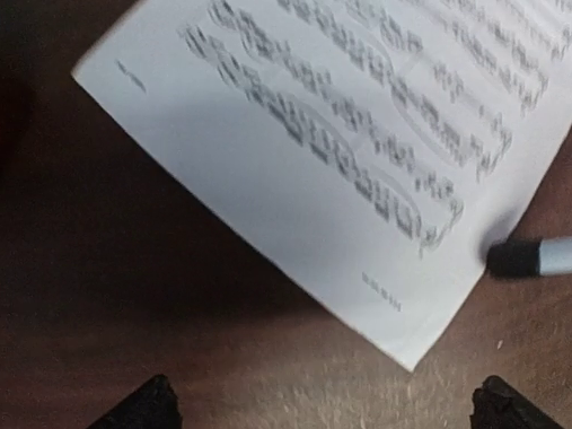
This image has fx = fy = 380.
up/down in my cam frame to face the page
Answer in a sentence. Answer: From the wrist cam's viewpoint, getting the tool on the page means going up.
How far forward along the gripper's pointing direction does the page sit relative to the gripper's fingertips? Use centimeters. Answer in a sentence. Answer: The remaining forward travel before the fingers are even with the page is 10.9 cm.
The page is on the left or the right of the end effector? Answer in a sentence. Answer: To center on the page, the arm must translate right.
